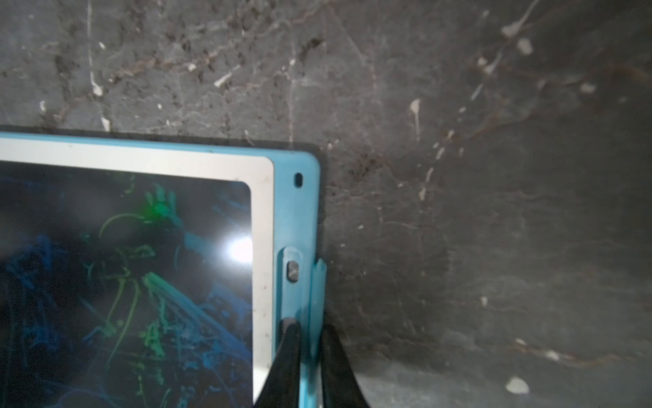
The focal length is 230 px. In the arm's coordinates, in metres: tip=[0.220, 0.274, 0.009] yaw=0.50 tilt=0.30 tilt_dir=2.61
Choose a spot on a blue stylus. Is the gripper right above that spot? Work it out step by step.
Blue stylus: pixel (316, 293)
Going straight down, the gripper lands at: (318, 334)
Gap right in the picture ≈ 0.000 m
Gap up in the picture ≈ 0.019 m
Picture right, in the arm's axes = (cos(yaw), sin(yaw)) = (cos(0.50), sin(0.50)) = (0.878, 0.479)
Picture up, in the arm's axes = (-sin(yaw), cos(yaw)) = (-0.479, 0.878)
Move = gap right × picture right + gap up × picture up = 0.000 × (0.878, 0.479) + 0.019 × (-0.479, 0.878) = (-0.009, 0.017) m
New position = tip + move = (0.220, 0.274) + (-0.009, 0.017) = (0.211, 0.291) m
Length of the move = √((-0.009)² + 0.017²) = 0.019 m
Lined up (within 0.02 m)? 0.019 < 0.02, so yes
